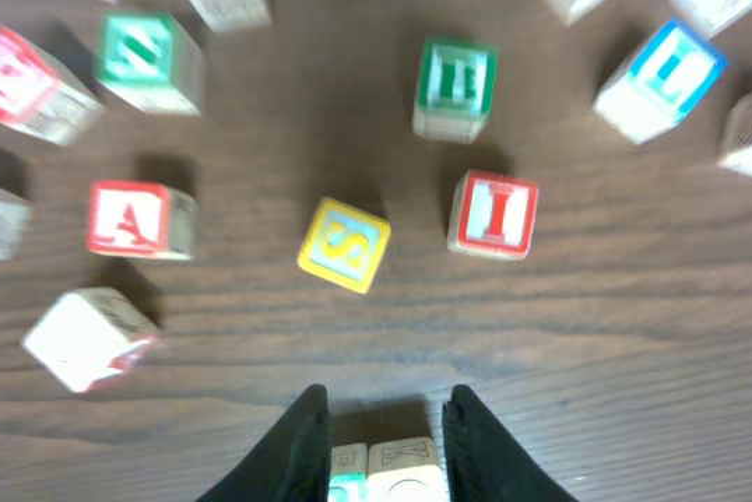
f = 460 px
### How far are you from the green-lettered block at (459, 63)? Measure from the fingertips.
14.6 cm in a straight line.

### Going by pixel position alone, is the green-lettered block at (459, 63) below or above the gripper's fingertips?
The green-lettered block at (459, 63) appears above the gripper's fingertips in the image.

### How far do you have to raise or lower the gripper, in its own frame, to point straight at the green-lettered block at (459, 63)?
The TCP, moving up or down in the gripper frame to center on the green-lettered block at (459, 63), needs to go 5.9 cm up.

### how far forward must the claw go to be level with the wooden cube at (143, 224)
9.7 cm.

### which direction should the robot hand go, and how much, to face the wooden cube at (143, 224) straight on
Roughly 9.6 cm to the left and 0.2 cm up.

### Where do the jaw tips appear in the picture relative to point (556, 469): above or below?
In the picture, the jaw tips are above point (556, 469).

